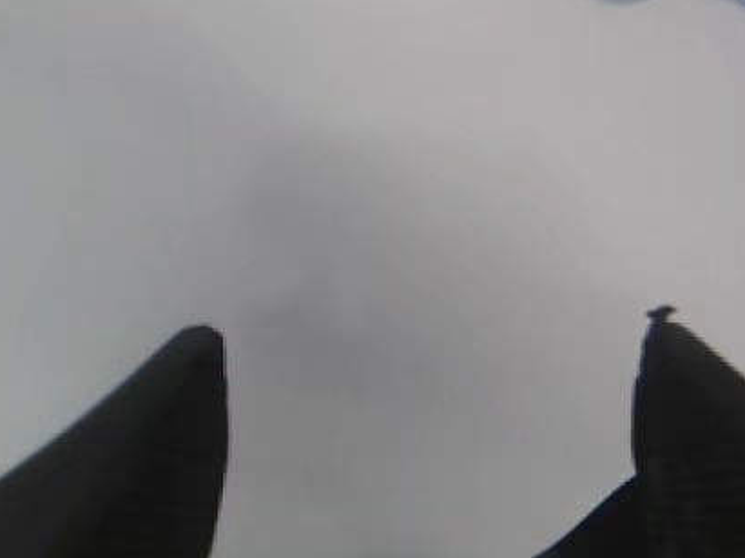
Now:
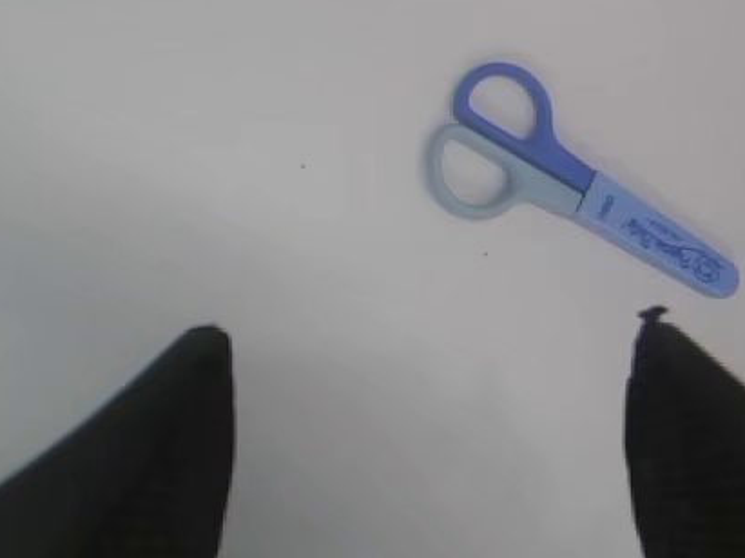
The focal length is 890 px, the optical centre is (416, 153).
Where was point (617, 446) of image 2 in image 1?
out of view
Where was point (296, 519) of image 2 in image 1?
[413, 324]
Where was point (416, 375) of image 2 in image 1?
[544, 179]
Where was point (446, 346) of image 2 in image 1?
[580, 148]
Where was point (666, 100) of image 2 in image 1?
out of view
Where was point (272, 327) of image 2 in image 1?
[384, 123]
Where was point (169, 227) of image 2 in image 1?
[264, 9]
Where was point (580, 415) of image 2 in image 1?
[729, 224]
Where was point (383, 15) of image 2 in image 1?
out of view
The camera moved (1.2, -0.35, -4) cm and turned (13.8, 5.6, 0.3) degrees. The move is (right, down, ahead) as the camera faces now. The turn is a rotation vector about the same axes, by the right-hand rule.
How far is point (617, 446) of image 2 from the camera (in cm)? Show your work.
In image 1: out of view, so can't triangulate
Depth ≈ 30.4 cm
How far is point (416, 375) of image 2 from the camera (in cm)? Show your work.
In image 1: (544, 179)
Lens distortion: small
Corrected for the turn = (544, 179) rotated by (-13.8, -5.6, -0.3) degrees = (460, 398)
Parallax in x = 460 - 416 = 44 px
Pixels from centre = 460 - 416 = 44 px
Depth = (focal length × move right - pixels from centre × move ahead) / parallax = (890 × 1.2 - 44 × (-4)) / 44 = (1068 - (-176)) / 44 = 1244 / 44 = 28.3 cm
